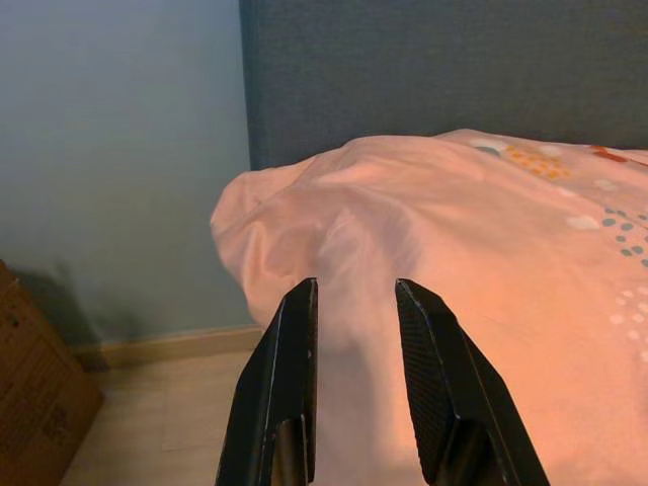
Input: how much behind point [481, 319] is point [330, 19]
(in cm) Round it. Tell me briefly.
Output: Depth-wise, point [330, 19] exceeds point [481, 319] by 10 cm.
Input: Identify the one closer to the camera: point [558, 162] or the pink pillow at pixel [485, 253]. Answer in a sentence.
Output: Between point [558, 162] and the pink pillow at pixel [485, 253], the one closer to the camera is the pink pillow at pixel [485, 253].
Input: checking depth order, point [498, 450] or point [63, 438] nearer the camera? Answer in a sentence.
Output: Of the two, point [498, 450] and point [63, 438], the one nearest the camera is point [498, 450].
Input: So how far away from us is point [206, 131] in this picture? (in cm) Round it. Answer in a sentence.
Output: Relative to the camera, point [206, 131] sits at a depth of 50 cm.
